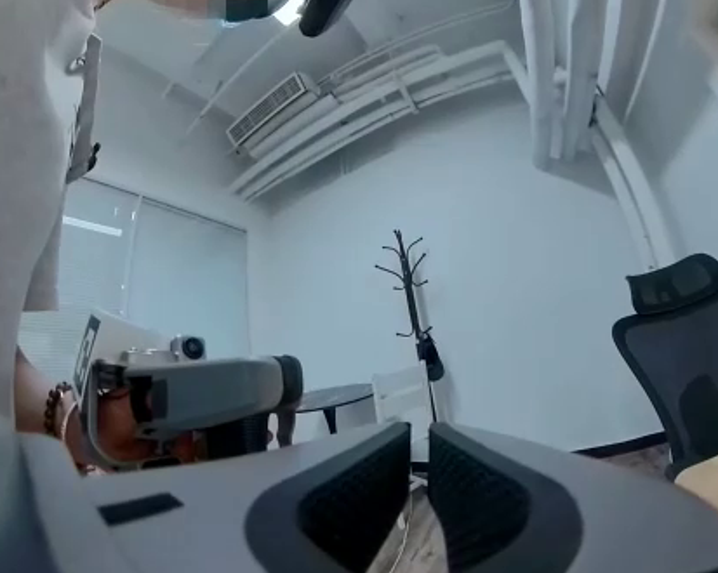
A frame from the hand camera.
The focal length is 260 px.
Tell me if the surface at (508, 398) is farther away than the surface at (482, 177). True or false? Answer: false
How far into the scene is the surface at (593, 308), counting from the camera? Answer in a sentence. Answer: The range from the camera to the surface at (593, 308) is 1.15 meters.
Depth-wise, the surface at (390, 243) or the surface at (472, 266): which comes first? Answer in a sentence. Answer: In this photo, of the surface at (390, 243) and the surface at (472, 266), the one closer to the camera is the surface at (472, 266).
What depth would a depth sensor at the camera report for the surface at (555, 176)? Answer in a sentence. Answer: The surface at (555, 176) has a depth from the camera of 1.37 meters.
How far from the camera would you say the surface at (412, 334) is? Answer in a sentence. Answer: Looking through the camera, the surface at (412, 334) is about 1.79 meters away.
